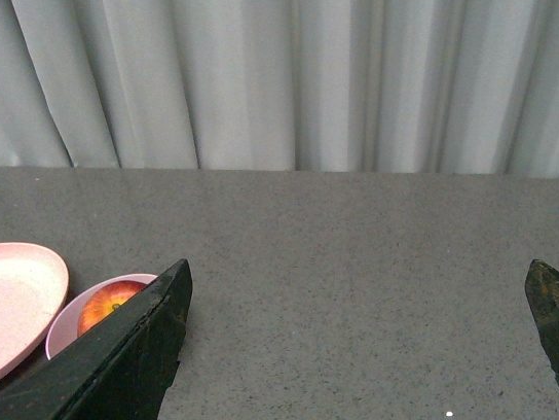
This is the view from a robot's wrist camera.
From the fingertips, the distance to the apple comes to 364 mm.
